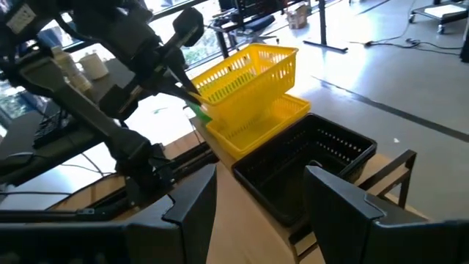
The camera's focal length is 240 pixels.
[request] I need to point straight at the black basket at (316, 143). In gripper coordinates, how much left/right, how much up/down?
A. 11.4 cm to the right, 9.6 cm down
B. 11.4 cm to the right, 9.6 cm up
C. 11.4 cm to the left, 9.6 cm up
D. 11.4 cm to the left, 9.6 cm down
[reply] A.
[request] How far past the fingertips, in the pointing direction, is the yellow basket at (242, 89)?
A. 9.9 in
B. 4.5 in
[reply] A.
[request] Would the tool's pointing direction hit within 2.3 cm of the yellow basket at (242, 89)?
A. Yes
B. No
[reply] A.
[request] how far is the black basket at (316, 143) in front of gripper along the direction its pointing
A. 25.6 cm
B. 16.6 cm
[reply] A.
